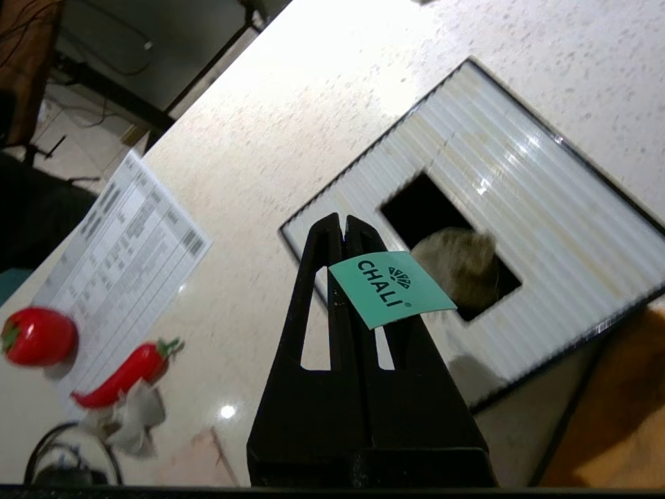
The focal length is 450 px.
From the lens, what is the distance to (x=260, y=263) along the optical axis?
1.456 feet

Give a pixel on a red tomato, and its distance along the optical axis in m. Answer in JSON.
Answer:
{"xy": [39, 337], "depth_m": 0.502}

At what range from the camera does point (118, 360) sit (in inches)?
19.89

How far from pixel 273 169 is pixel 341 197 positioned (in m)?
0.24

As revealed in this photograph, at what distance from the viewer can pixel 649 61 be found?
327 mm

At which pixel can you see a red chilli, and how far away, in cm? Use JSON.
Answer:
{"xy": [126, 366], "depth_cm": 45.8}

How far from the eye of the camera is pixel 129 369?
0.46m

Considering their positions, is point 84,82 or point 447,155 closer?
point 447,155

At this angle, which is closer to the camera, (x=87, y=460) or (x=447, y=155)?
(x=447, y=155)

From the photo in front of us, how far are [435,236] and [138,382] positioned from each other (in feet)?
1.22

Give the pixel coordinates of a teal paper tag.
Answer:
(390, 287)

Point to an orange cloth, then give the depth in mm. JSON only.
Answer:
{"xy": [657, 401], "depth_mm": 267}

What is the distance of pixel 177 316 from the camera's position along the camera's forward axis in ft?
1.57

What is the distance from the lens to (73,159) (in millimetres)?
2018

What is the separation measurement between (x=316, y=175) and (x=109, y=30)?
1520mm

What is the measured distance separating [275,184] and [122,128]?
5.713 ft

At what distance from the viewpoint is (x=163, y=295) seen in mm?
493

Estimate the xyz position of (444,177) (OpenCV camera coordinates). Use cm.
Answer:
(5.2, -3.4, 21.6)

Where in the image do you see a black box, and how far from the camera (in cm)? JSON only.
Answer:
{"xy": [559, 228], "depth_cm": 19.0}

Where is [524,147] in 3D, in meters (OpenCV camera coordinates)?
(0.083, -0.045, 0.202)

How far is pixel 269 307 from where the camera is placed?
0.43 metres
